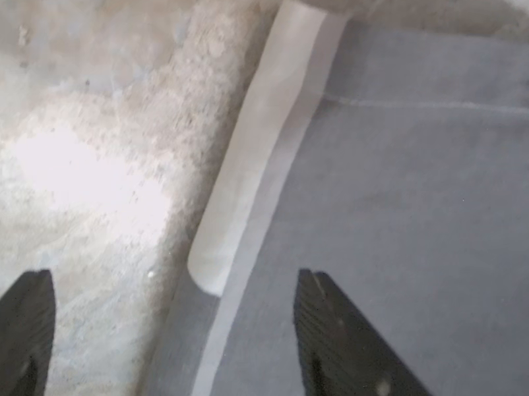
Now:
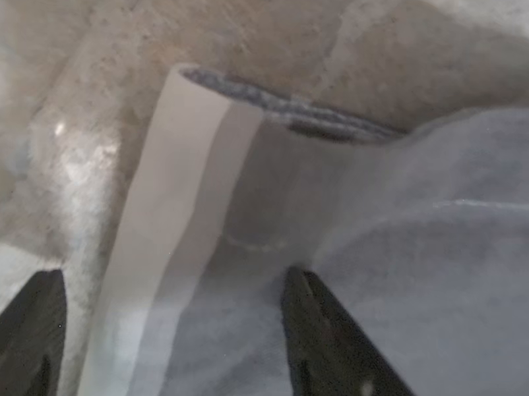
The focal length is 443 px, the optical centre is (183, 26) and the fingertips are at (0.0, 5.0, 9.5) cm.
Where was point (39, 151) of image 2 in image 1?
[195, 26]
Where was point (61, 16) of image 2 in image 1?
out of view
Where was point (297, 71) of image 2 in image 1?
out of view
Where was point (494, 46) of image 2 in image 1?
out of view
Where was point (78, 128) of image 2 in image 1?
[223, 12]
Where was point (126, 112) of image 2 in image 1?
[255, 5]
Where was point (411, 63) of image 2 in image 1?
out of view
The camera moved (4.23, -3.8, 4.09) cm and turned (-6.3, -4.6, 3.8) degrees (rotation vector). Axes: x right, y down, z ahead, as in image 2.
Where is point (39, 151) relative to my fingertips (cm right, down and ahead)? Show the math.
Same point in image 1: (195, 26)
Lens distortion: small
With the camera's turn undone = (195, 26) rotated by (6.3, 4.6, -3.8) degrees = (229, -25)
Parallax in x = 229 - 39 = 190 px
Pixels from centre = 229 - 183 = 46 px
Depth = (focal length × move right - pixels from centre × move ahead) / parallax = (443 × 4.23 - 46 × 4.09) / 190 = (1873.89 - 188.14) / 190 = 1685.75 / 190 = 8.9 cm
Right of the camera ≈ -2.9 cm
Down from the camera ≈ 2.3 cm
From the fingertips = (right, down, depth) - fingertips = (-2.9, 2.3, 8.9) - (0.0, 5.0, 9.5) = (-2.9, -2.7, -0.6) cm
Between the fingers? no
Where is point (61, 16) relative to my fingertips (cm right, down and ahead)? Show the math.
Same point in image 1: out of view, so can't triangulate
Depth ≈ 7.8 cm
Right of the camera = (x - centre x) × depth / focal length = (61 - 183) × 7.8 / 443 = -2.1 cm
Down from the camera = (y - centre y) × depth / focal length = (16 - 26) × 7.8 / 443 = -0.2 cm
From the fingertips = (right, down, depth) - fingertips = (-2.1, -0.2, 7.8) - (0.0, 5.0, 9.5) = (-2.1, -5.2, -1.7) cm
Between the fingers? no
